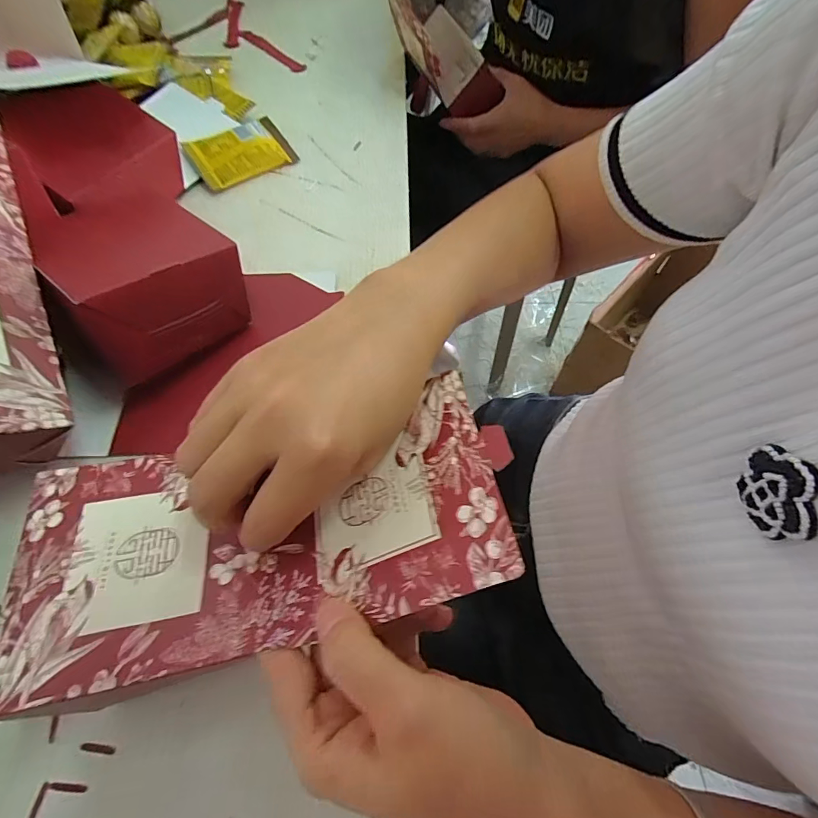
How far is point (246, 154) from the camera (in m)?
0.428
